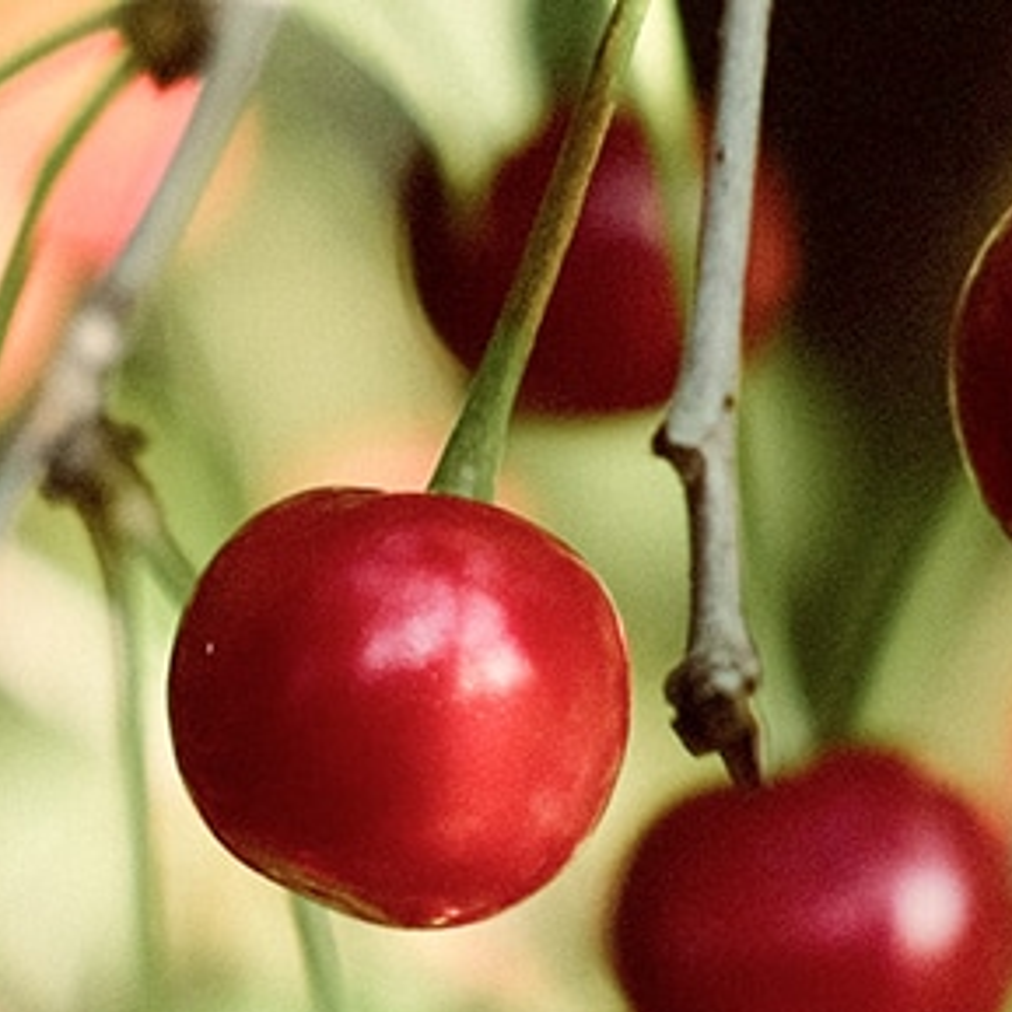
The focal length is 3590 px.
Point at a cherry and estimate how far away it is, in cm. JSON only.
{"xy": [400, 702], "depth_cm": 14.6}
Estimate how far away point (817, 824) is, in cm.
19.8
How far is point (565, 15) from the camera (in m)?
0.225
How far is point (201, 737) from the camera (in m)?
0.150
